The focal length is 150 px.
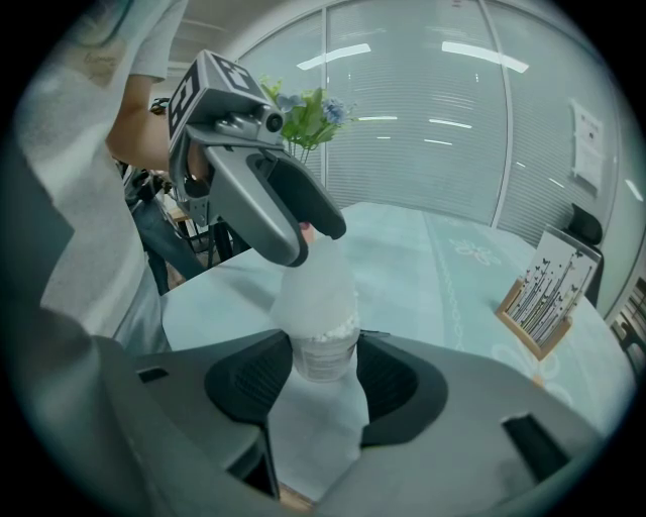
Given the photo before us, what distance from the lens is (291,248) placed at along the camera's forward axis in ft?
0.241

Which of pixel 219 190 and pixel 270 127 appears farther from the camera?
pixel 270 127

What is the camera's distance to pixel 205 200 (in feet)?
0.384

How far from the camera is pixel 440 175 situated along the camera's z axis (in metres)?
0.643

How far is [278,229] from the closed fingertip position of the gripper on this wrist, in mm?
76

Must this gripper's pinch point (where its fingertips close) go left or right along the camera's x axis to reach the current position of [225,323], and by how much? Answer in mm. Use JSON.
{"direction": "left", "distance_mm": 106}

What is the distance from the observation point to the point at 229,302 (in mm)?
179

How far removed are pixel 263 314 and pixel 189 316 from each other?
10.4 centimetres

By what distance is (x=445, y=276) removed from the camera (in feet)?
0.755

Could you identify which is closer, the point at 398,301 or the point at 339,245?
the point at 398,301

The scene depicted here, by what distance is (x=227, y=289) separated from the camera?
202mm

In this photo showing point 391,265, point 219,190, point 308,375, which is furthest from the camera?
point 391,265

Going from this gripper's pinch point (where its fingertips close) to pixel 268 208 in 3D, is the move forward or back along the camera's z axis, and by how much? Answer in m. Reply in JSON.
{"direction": "back", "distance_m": 0.033}

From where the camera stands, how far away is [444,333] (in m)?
0.134

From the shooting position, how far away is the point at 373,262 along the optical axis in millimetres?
277

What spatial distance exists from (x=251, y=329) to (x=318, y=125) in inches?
11.34

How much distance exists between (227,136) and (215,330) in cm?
18.8

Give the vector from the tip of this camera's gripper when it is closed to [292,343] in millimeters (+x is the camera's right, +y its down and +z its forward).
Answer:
(-14, 7, -13)

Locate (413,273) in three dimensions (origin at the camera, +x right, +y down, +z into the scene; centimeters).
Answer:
(15.7, 3.1, 24.2)

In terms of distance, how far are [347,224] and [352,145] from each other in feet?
2.223

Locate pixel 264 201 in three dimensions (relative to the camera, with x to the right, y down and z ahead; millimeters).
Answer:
(-31, -28, 75)

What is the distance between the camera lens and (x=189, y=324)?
14.0 cm

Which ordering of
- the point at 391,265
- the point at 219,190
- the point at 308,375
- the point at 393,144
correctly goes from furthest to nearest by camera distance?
the point at 393,144 → the point at 391,265 → the point at 308,375 → the point at 219,190

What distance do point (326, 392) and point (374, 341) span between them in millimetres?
67

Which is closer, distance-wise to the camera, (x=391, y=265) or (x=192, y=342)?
(x=192, y=342)

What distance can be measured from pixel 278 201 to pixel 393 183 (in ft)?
3.040

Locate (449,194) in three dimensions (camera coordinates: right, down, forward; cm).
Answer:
(69.0, -33.4, 65.7)
